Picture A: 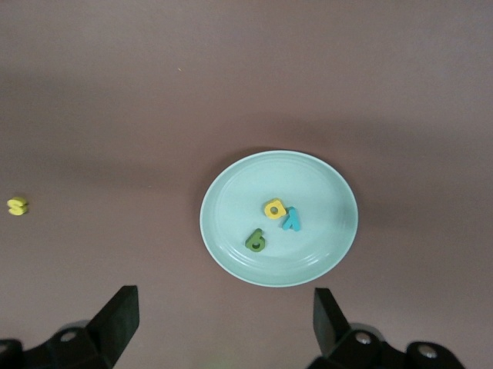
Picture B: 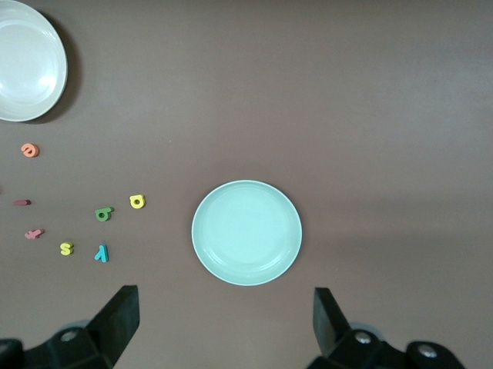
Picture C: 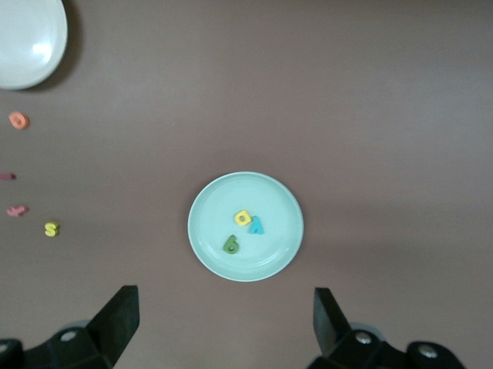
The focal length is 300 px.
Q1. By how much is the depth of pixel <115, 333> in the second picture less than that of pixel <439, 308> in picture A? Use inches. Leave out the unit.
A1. 12.8

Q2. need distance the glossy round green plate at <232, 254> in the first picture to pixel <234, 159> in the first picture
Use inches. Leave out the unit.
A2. 5.3

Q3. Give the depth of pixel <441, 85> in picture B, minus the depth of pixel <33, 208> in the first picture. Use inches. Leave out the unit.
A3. 3.4

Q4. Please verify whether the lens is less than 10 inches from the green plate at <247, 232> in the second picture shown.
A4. no

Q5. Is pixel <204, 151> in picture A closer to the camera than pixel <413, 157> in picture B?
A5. yes

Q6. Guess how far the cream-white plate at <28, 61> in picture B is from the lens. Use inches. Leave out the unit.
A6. 20.5

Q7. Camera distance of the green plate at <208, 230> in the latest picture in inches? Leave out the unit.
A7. 21.1

